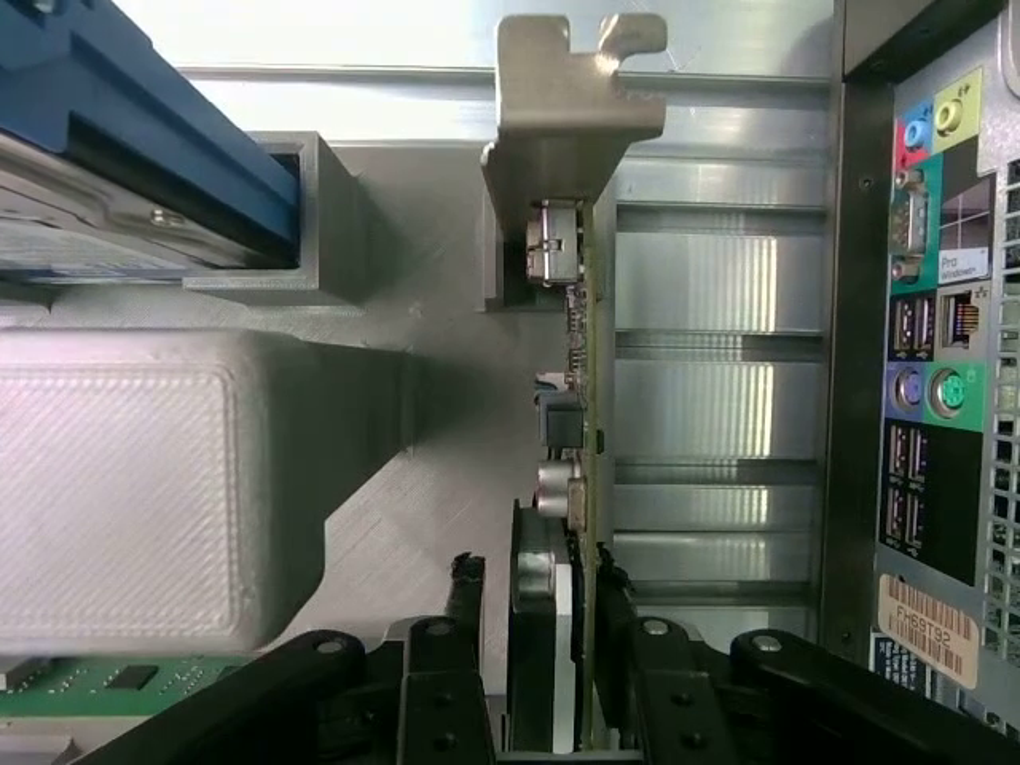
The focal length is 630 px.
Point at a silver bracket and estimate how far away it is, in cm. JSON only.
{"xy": [568, 123], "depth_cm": 7.1}
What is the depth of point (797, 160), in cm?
19.5
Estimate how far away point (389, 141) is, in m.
0.194
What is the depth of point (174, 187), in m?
0.100
